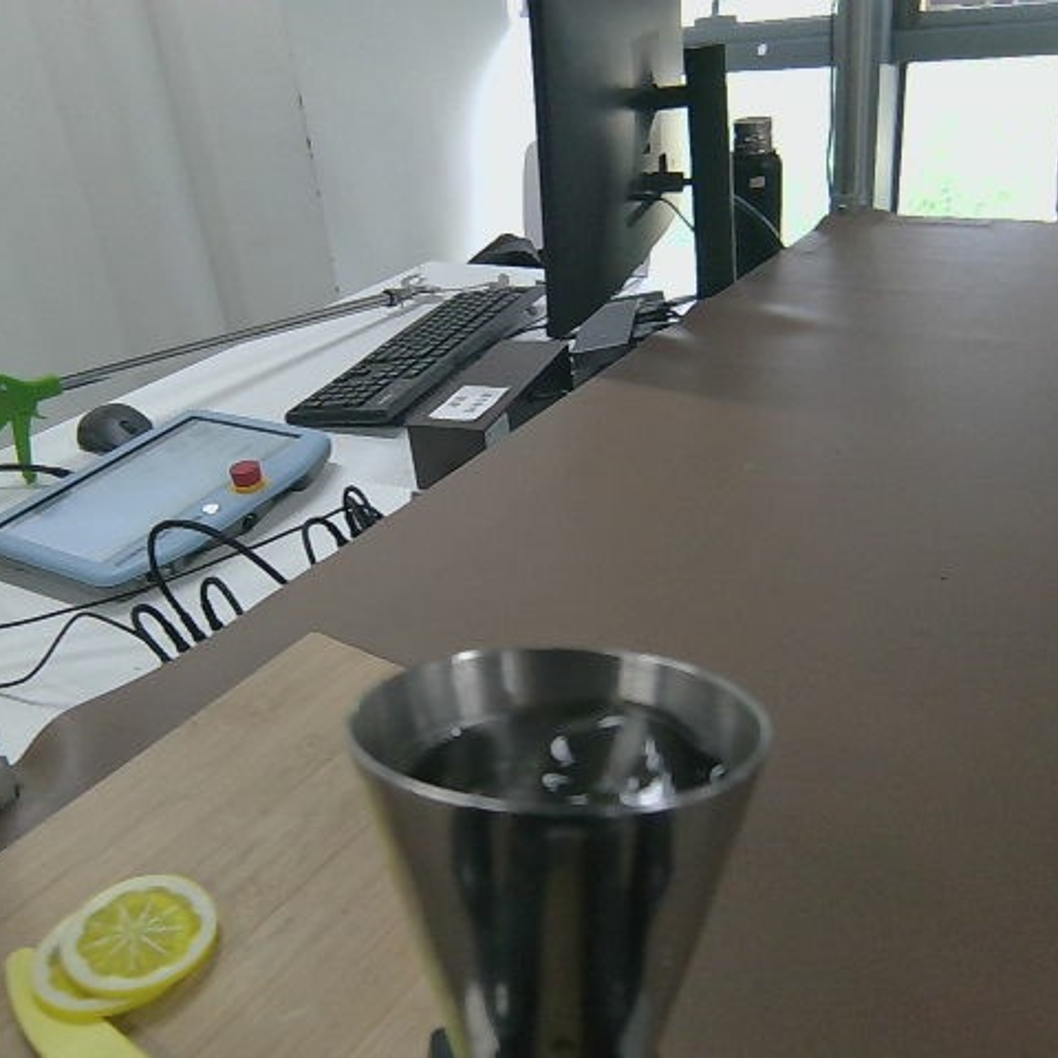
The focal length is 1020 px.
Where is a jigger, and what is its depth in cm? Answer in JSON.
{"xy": [556, 858], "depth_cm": 10.0}
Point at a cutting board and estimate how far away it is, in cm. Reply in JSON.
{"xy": [247, 803], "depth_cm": 45.4}
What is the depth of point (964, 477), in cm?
66.1
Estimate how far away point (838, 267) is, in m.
1.082
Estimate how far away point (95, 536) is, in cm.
91.0
